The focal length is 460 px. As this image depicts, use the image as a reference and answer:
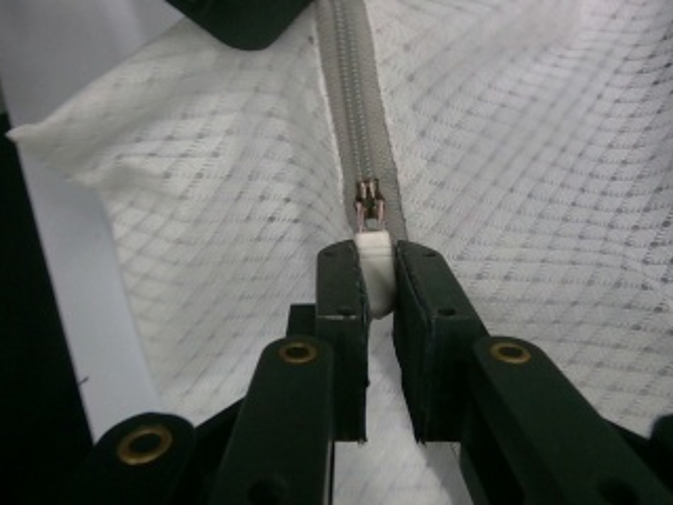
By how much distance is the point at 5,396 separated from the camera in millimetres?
143

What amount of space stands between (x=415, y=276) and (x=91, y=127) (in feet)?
0.277

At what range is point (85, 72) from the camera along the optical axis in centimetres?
15.9

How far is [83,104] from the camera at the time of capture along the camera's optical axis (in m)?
0.105

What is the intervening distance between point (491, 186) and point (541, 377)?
0.106 m

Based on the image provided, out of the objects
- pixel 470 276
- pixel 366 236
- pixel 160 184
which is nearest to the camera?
pixel 366 236

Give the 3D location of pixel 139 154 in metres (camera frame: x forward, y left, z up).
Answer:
(0.117, 0.051, 0.025)

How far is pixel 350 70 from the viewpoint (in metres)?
0.098

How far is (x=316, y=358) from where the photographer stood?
0.067 m

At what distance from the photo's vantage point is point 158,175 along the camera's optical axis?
121mm

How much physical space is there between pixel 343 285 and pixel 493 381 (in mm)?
31

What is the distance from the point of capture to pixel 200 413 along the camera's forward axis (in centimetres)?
13.3

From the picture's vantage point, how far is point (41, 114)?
0.499ft

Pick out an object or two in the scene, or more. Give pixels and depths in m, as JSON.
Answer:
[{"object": "metal slider", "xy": [369, 205], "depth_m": 0.096}]

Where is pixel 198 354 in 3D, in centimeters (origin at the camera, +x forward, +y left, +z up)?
(13.8, 4.2, -3.1)

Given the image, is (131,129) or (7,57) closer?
(131,129)

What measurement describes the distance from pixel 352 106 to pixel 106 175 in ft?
0.219

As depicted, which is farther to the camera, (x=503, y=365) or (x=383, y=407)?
(x=383, y=407)
